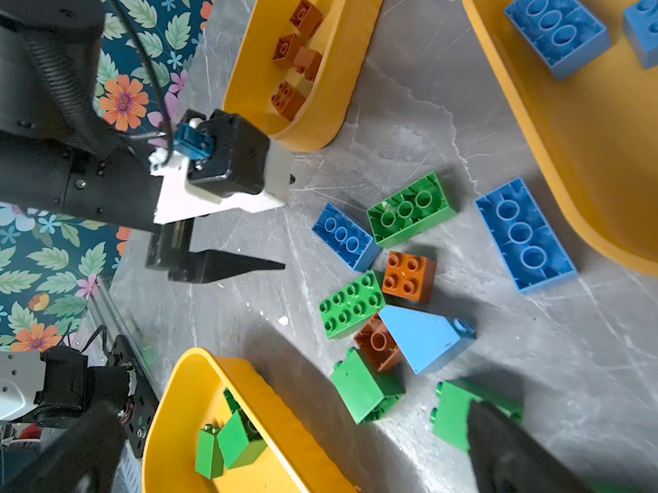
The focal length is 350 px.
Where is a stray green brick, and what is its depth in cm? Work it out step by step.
Position in the image: (418, 207)
Edges: (372, 230), (444, 194)
Apparent span = √((444 - 372)² + (230 - 194)²) = 80 px
Real span ≈ 6.2 cm
Depth = focal length · real span / apparent span = 350 · 6.2 / 80 = 27.1 cm
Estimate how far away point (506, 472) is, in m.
0.076
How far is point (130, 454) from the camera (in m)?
0.503
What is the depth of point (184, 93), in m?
0.703
